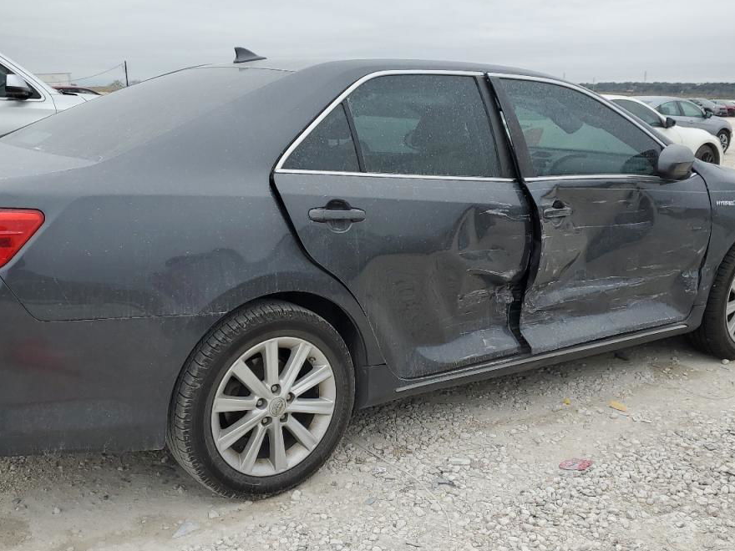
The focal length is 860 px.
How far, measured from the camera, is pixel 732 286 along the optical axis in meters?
4.71

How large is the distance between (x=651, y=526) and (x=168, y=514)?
5.59 ft

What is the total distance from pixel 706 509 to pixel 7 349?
2.48 m

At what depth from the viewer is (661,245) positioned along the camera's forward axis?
427cm

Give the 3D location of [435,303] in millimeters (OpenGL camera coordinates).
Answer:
(270, -111, -3430)

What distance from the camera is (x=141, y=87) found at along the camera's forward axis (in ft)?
12.5

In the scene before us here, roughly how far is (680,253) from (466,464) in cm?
170

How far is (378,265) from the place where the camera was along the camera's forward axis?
126 inches

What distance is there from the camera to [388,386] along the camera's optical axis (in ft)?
11.1

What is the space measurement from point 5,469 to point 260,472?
105 centimetres

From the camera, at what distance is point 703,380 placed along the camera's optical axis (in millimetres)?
4545

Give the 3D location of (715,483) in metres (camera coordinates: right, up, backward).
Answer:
(1.34, -0.81, -3.39)

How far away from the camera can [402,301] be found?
3.32 meters

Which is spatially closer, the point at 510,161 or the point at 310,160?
the point at 310,160

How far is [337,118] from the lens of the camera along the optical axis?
322 centimetres

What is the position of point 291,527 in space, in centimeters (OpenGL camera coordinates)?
(-27, -87, -297)

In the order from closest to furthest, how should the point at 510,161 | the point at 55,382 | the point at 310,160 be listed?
the point at 55,382
the point at 310,160
the point at 510,161

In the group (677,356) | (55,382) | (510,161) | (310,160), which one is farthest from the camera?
(677,356)

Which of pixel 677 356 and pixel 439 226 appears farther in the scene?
pixel 677 356

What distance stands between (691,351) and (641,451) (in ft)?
4.90

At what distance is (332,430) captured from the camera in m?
3.20

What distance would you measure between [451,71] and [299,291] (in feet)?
4.16

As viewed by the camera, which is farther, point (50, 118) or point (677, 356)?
point (677, 356)
